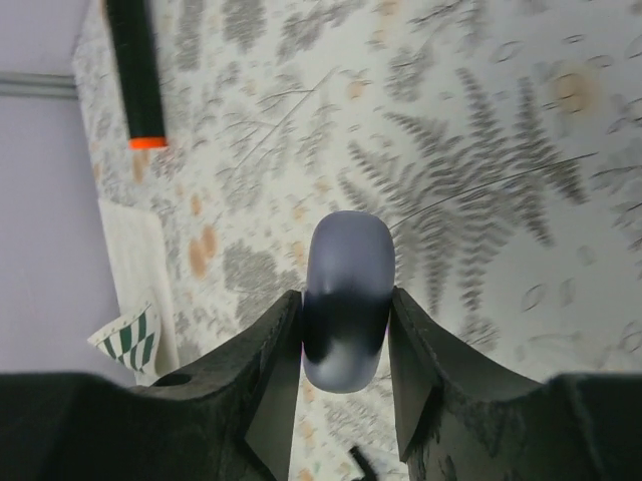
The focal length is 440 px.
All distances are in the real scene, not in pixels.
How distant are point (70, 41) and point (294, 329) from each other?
757 millimetres

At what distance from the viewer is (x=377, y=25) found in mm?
203

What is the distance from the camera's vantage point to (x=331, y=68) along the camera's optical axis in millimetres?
233

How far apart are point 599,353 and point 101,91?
26.01 inches

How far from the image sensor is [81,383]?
0.03 meters

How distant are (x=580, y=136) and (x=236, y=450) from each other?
0.14 m

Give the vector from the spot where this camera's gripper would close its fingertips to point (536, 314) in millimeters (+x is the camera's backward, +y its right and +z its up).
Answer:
(-12, 74, -8)

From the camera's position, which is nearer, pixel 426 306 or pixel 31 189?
pixel 426 306

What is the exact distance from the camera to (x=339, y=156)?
238 mm

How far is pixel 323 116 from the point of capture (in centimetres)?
24.4

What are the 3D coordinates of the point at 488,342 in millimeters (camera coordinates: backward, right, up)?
(-179, 71, -43)

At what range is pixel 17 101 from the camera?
76.7cm

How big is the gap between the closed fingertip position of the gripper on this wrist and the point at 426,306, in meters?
0.07

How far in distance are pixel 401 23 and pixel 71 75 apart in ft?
2.61

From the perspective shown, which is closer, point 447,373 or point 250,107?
point 447,373

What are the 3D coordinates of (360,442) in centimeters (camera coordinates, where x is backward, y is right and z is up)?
(-26.1, 2.4, -12.3)

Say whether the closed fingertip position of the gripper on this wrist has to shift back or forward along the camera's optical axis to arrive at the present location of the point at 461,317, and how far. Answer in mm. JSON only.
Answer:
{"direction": "forward", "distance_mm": 39}

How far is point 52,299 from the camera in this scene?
76.0 cm

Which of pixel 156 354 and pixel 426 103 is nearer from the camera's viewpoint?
pixel 426 103

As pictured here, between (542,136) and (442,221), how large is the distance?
55 mm

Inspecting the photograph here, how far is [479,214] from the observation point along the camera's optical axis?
0.17 m

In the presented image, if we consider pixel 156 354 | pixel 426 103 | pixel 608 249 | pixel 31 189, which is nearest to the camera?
pixel 608 249

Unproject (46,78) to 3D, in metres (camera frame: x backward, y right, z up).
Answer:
(-0.778, -0.474, 0.281)

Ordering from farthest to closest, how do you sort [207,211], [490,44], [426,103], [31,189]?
[31,189] > [207,211] > [426,103] > [490,44]

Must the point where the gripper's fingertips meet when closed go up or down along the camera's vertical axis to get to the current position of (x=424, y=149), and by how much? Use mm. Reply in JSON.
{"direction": "up", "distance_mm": 60}

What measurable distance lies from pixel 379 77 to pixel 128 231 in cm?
49.6

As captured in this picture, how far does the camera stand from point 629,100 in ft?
0.42
